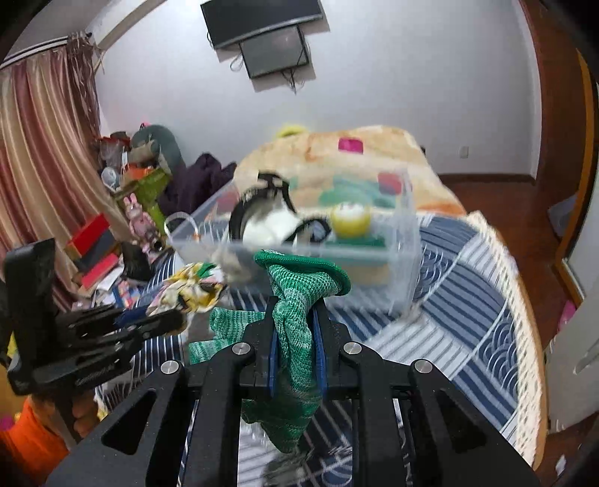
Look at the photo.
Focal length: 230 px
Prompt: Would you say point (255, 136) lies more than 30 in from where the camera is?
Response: Yes.

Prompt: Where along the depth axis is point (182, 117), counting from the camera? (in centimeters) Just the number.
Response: 141.6

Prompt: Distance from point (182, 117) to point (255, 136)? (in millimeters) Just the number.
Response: 619

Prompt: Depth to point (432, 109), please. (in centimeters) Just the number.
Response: 112.9

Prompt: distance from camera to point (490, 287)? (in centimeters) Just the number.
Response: 15.8

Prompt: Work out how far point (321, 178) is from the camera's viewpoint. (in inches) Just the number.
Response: 22.9

